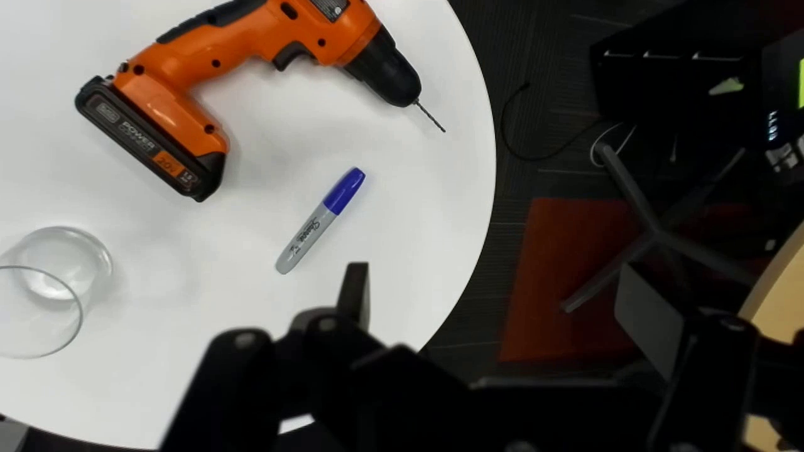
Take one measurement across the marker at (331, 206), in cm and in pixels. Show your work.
Real size ≈ 13.5 cm
Edge pixels: (277, 270), (361, 171)
Size in the image = √((361 − 277)² + (270 − 171)²) = 130 px
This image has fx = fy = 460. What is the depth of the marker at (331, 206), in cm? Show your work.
Distance = focal length × real size ÷ size in the image = 460 × 13.5 ÷ 130 = 47.8 cm
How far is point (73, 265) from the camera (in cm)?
42.3
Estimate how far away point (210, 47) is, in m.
0.358
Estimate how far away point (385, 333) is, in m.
0.556
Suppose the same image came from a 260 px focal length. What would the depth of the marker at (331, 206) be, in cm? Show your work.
Distance = focal length × real size ÷ size in the image = 260 × 13.5 ÷ 130 = 27.0 cm
